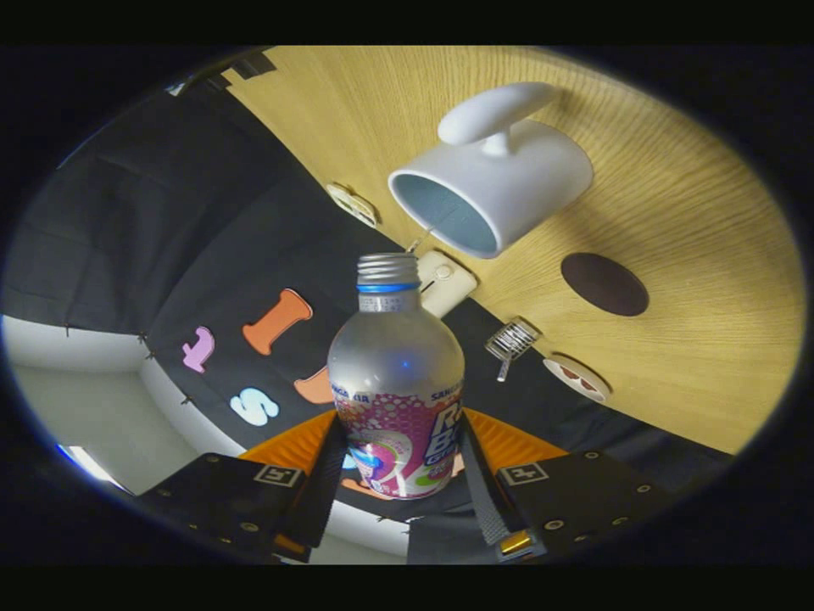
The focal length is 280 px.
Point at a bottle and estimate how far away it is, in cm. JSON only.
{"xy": [396, 363], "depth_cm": 10.1}
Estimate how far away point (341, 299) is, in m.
0.776
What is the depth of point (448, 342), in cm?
11.3
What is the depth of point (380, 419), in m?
0.105
